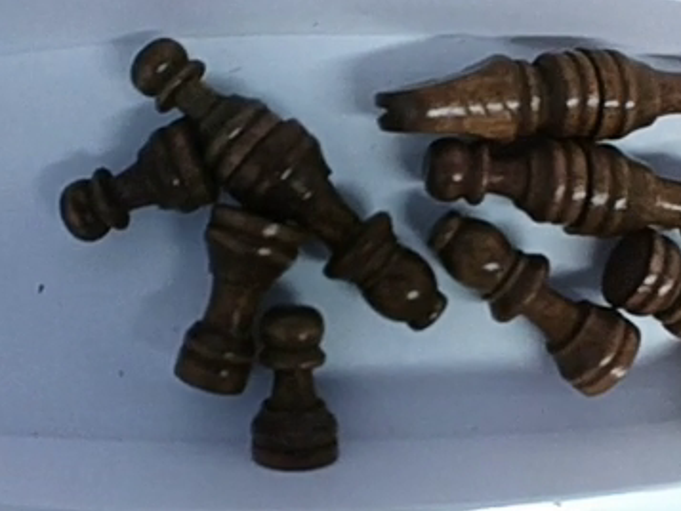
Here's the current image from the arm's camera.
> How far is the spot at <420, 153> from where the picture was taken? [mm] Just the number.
119
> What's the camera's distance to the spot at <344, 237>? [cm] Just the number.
11.0
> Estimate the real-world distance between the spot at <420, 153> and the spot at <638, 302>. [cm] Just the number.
4.8
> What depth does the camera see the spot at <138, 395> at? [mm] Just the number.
119
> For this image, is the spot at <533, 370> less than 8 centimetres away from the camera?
No.
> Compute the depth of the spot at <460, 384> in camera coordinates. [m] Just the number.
0.121
